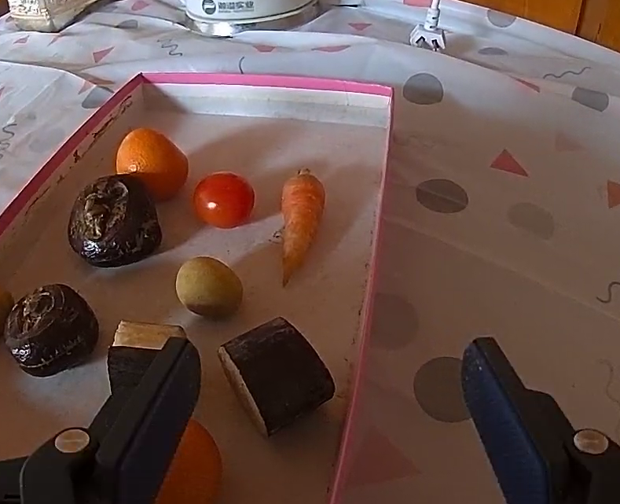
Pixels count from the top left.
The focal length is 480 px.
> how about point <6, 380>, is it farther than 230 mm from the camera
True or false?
False
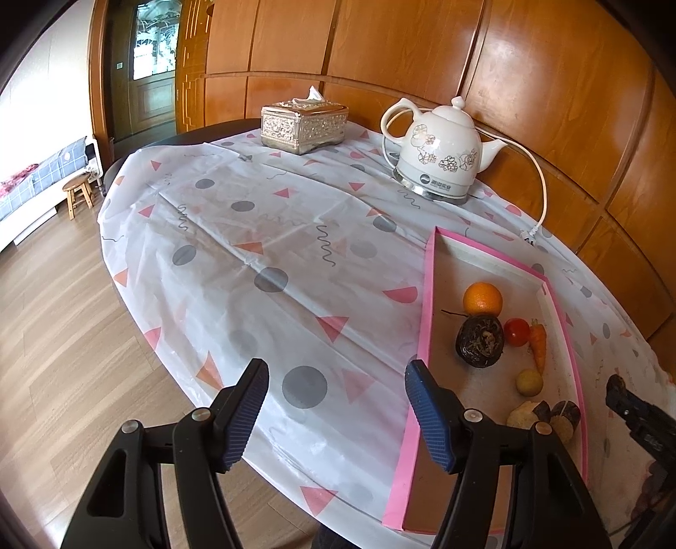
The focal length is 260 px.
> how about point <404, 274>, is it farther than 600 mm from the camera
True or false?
False
